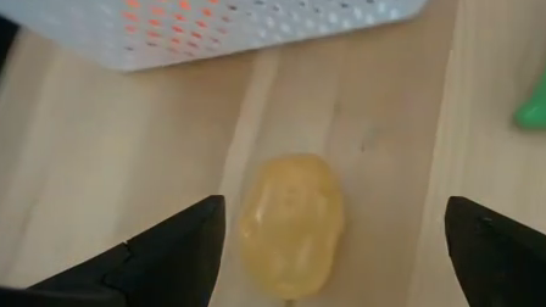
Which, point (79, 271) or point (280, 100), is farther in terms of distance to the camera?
point (280, 100)

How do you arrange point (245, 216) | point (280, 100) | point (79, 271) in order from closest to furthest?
point (79, 271)
point (245, 216)
point (280, 100)

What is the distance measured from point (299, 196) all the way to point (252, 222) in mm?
21

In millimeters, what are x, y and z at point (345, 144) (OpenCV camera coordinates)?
(33, -4, 179)

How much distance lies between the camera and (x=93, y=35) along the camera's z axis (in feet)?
0.527

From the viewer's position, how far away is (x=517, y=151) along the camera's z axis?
16.3 cm

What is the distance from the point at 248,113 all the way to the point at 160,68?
55mm

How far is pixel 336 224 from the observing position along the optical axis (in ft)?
0.497

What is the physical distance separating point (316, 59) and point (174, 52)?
0.067 m

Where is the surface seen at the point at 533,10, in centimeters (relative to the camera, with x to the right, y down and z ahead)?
(12.3, -6.8, 17.5)

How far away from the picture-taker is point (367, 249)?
6.56 inches

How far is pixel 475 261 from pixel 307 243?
69 mm

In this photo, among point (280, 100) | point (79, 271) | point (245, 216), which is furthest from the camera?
point (280, 100)

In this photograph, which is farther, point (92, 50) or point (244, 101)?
point (244, 101)

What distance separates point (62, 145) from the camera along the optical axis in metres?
0.209

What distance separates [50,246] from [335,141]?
14.5 cm

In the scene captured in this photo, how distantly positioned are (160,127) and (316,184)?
0.093 m

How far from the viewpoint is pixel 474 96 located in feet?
0.563

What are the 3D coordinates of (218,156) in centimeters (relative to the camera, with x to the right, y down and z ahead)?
(-2.5, 0.1, 19.1)

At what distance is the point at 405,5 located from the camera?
0.547ft

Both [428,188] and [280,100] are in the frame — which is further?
[280,100]

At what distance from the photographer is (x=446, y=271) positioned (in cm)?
15.8

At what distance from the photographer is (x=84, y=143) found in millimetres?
207
